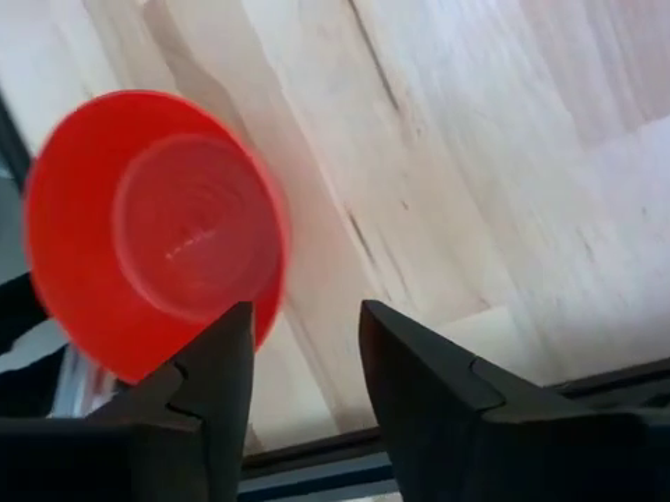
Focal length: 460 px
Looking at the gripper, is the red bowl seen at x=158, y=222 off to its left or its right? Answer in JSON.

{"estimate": "left"}

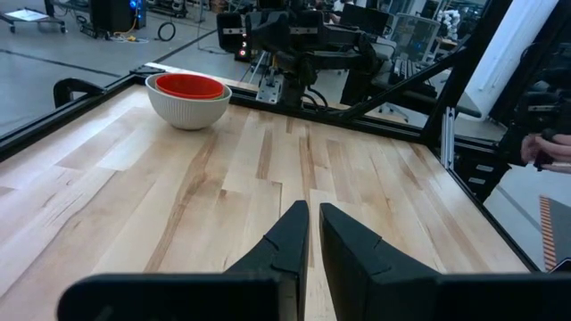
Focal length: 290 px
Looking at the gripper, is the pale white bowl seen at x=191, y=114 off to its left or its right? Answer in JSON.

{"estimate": "left"}

